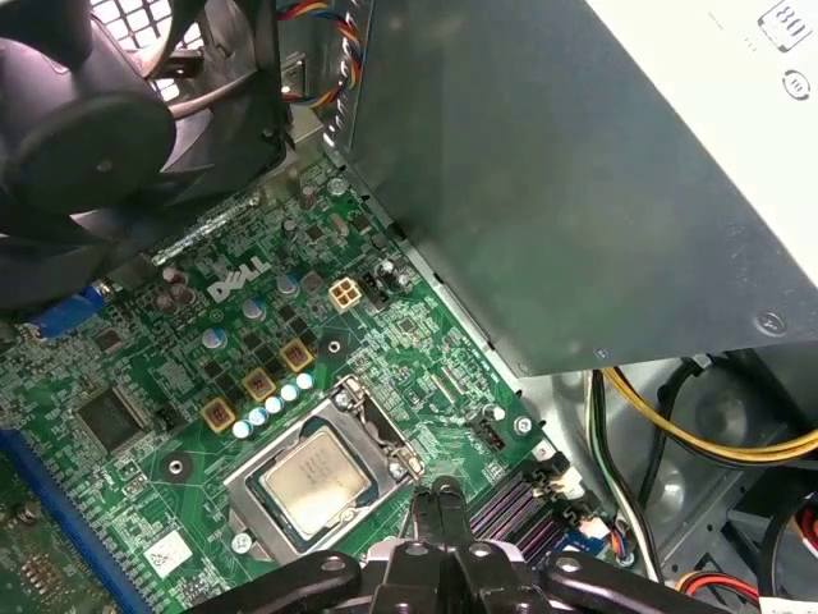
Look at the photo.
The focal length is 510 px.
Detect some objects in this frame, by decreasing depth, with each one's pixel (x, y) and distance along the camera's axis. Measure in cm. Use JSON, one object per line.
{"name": "multicolored fan cable", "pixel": [617, 539], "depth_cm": 20.6}
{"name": "silver CPU processor", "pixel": [308, 488], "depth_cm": 19.4}
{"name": "green circuit board", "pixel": [111, 406], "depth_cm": 18.8}
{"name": "multicolored fan cable", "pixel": [353, 45], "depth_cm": 15.9}
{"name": "green circuit board", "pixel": [40, 571], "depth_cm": 14.7}
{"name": "metal power supply box", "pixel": [596, 182], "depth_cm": 11.7}
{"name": "black cooling fan", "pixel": [122, 122], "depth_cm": 10.5}

